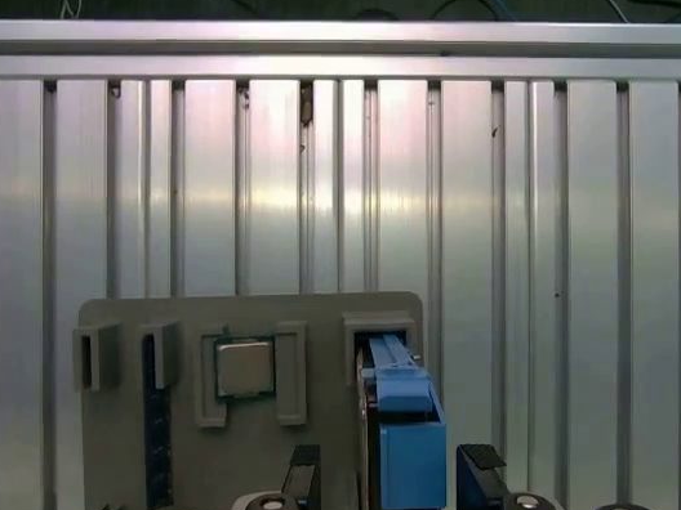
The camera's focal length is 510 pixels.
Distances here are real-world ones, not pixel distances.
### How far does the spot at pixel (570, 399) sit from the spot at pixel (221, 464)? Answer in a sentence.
I get 219 mm.

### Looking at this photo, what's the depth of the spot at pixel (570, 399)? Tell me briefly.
About 313 mm.

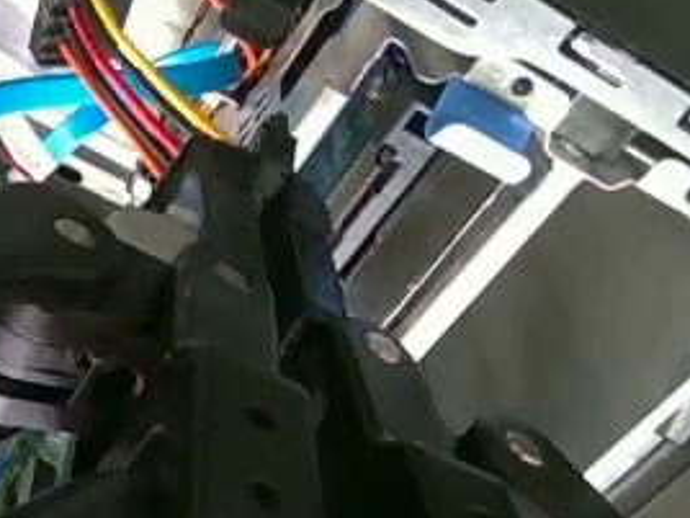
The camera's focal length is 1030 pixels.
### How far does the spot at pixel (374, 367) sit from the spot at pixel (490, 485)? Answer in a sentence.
I get 25 mm.

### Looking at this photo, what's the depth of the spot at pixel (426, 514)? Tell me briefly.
About 94 mm.

